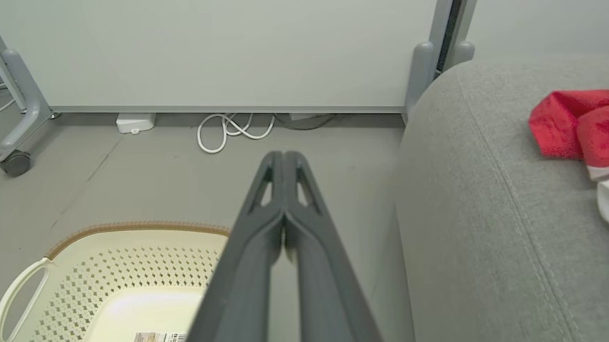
- Find the distance between the surface at (604, 62) and the camera.
(a) 72.3cm
(b) 38.9cm
- (b) 38.9cm
- Find the distance between the surface at (417, 140) and the camera.
(a) 25.8cm
(b) 45.6cm
- (b) 45.6cm
- Find the distance between the surface at (40, 71) and the camera.
(a) 76.9cm
(b) 26.0cm
(c) 132.2cm
(d) 44.8cm
- (a) 76.9cm
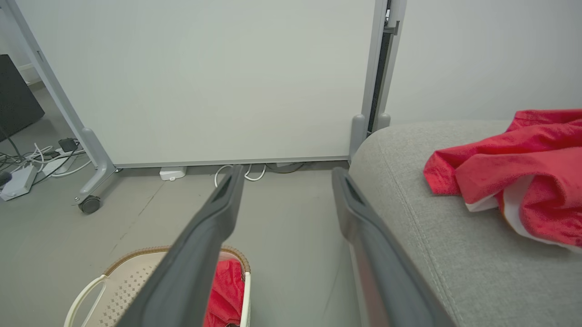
- Find the distance between the surface at (164, 56) and the camera.
(a) 108.3cm
(b) 61.5cm
- (b) 61.5cm
- Find the distance between the surface at (205, 245) and the camera.
(a) 6.9cm
(b) 2.2cm
(c) 3.9cm
(d) 1.3cm
- (a) 6.9cm
- Find the distance between the surface at (108, 307) and the camera.
(a) 24.1cm
(b) 40.4cm
- (b) 40.4cm
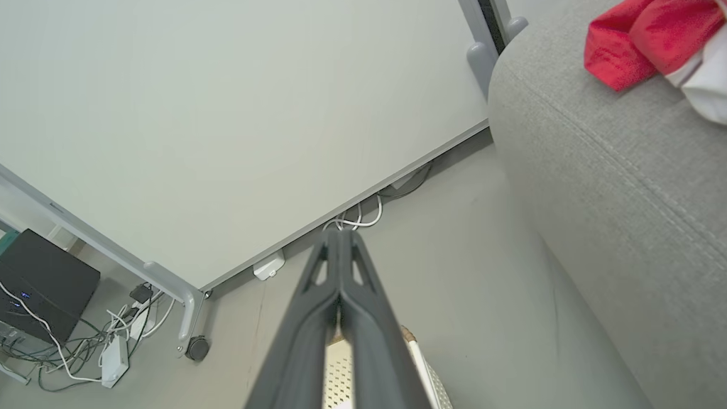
- Find the distance between the surface at (293, 334) and the camera.
(a) 9.6cm
(b) 6.6cm
(c) 4.5cm
- (b) 6.6cm
- Find the distance between the surface at (66, 264) and the camera.
(a) 626.3cm
(b) 178.0cm
(c) 94.9cm
(d) 333.9cm
- (b) 178.0cm
- Find the distance between the surface at (546, 219) and the camera.
(a) 36.7cm
(b) 104.2cm
(c) 61.8cm
(d) 175.5cm
- (a) 36.7cm
